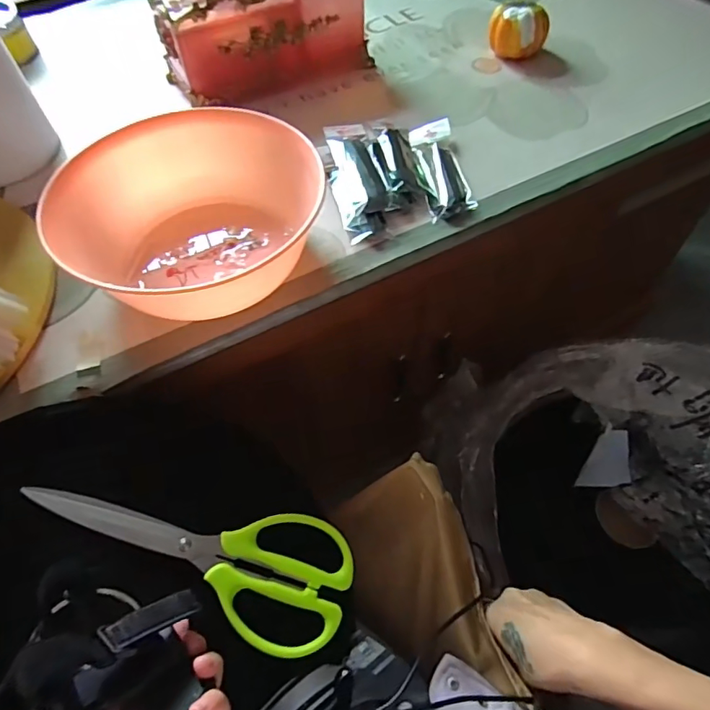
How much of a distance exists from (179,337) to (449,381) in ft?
1.409

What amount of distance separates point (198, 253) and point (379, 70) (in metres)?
0.427

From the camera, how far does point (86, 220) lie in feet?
1.511

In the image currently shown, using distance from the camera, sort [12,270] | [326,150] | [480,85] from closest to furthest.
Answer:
[12,270], [326,150], [480,85]

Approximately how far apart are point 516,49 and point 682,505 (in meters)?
0.641

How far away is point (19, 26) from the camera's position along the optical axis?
74.6cm

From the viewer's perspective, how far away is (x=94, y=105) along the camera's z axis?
2.289 feet

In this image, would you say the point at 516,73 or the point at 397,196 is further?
the point at 516,73

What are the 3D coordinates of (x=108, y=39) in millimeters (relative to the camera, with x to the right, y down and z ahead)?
(-401, -514, 803)

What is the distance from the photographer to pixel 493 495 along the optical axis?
0.621m

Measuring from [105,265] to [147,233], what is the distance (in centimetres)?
5.6

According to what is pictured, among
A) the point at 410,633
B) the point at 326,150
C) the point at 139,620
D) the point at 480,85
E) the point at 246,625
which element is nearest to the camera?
the point at 139,620

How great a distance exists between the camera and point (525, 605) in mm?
386

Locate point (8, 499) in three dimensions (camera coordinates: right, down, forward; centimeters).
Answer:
(-26.6, 11.1, 37.8)

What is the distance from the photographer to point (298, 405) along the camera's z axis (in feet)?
2.012

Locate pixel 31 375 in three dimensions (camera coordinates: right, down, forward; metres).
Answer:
(-0.285, 0.018, 0.434)

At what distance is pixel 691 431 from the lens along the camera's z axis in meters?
0.627

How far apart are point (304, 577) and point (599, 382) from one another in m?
0.512

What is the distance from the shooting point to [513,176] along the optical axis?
55.9 centimetres

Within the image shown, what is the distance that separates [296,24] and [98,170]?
0.348 m

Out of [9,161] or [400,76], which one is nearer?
[9,161]

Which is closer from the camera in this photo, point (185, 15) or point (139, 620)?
point (139, 620)

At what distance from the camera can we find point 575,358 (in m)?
0.725
